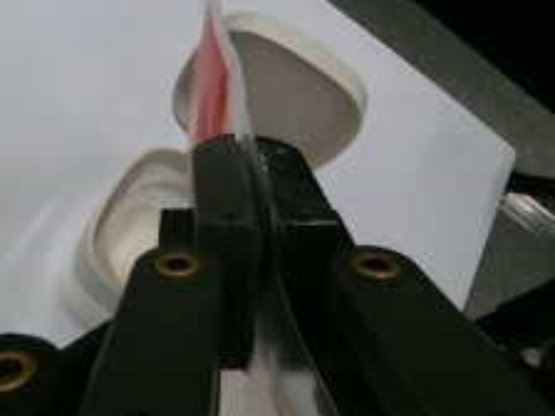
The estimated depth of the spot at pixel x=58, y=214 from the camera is 309 mm.
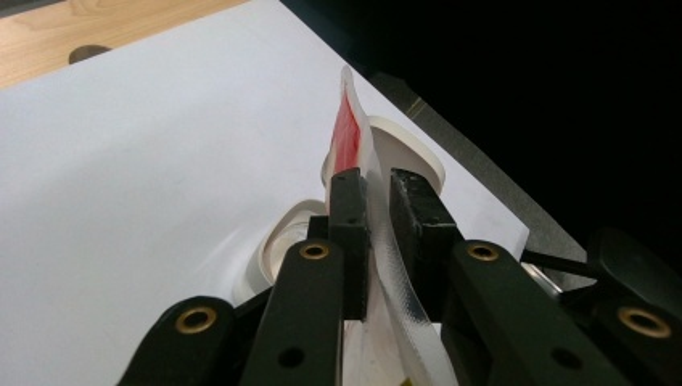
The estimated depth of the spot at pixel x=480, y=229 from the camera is 446 mm.
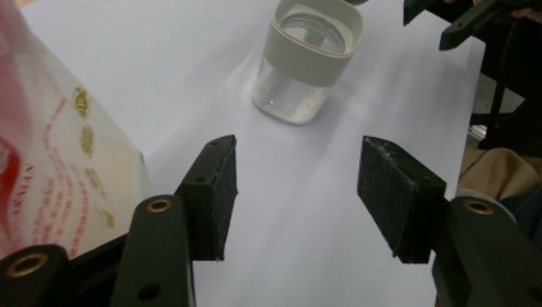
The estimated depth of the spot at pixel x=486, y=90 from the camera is 1355 mm.
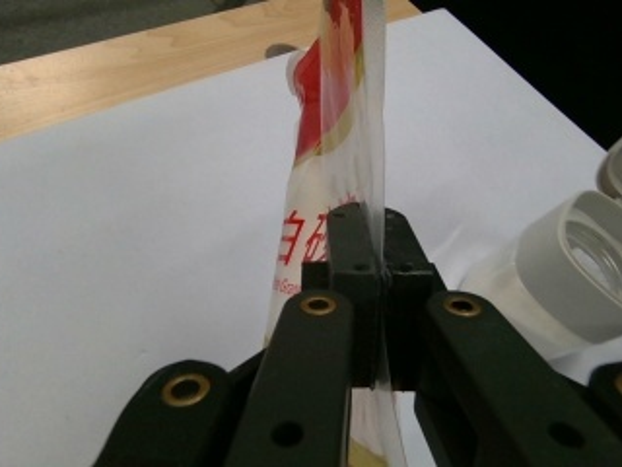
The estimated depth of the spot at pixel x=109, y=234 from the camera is 254 mm.
